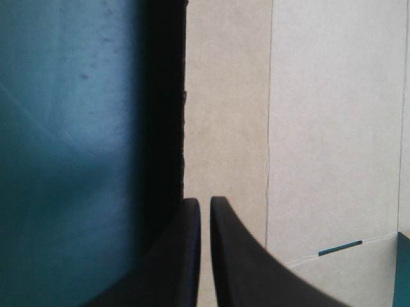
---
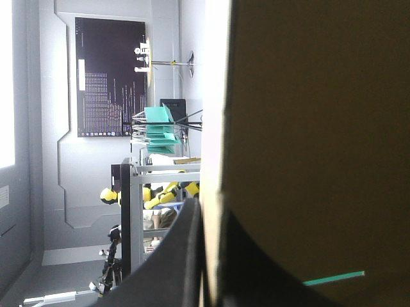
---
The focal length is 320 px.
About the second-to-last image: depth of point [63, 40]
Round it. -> 17 centimetres.
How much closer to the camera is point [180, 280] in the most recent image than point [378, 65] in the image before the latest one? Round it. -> 23 centimetres.
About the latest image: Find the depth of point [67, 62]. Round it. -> 590 centimetres.
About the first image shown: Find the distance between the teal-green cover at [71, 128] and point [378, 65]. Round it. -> 28 centimetres.
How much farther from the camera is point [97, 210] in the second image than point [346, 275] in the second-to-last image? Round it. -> 585 centimetres.
